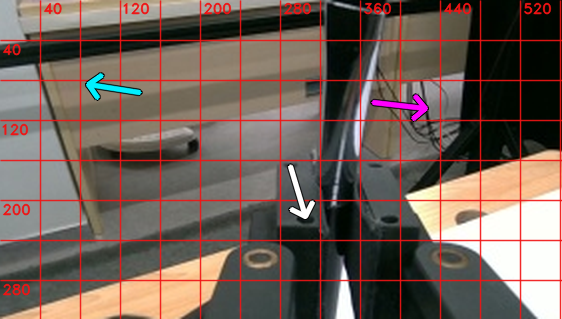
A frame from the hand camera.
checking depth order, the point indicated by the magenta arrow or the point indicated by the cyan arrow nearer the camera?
point indicated by the cyan arrow
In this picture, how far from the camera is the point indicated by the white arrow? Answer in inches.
3.3
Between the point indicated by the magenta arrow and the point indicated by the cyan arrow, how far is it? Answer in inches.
54.2
